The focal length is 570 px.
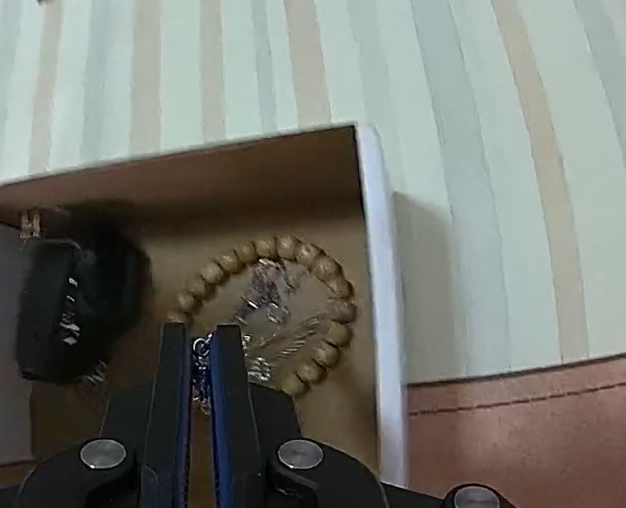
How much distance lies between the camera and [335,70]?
0.244 metres

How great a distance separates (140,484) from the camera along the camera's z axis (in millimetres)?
73

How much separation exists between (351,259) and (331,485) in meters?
0.155

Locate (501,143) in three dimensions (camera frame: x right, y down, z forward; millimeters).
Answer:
(79, -43, 222)

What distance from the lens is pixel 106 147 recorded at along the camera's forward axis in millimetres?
263

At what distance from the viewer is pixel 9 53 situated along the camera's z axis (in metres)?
0.293

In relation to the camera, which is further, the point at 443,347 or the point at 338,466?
the point at 443,347

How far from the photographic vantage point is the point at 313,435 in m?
0.217

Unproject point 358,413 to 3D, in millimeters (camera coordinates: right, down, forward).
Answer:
(19, 62, 215)

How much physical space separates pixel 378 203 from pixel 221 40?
15.0 centimetres

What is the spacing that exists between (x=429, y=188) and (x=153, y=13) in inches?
6.73

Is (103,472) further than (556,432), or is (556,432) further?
(556,432)

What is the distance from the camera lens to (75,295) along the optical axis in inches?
8.10

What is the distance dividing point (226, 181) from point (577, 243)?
139mm

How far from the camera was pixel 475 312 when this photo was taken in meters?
0.214

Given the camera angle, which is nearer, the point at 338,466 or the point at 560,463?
the point at 338,466

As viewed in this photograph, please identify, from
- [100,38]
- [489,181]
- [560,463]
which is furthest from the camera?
[100,38]

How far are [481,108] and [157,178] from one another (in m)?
0.135

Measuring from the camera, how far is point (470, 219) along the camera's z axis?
0.220m

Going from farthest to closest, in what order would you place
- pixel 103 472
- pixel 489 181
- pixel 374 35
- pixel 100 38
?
1. pixel 100 38
2. pixel 374 35
3. pixel 489 181
4. pixel 103 472

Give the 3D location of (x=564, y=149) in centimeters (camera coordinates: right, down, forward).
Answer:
(10.6, -4.0, 21.6)

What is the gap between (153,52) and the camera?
268 millimetres

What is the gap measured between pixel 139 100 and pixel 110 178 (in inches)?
3.57
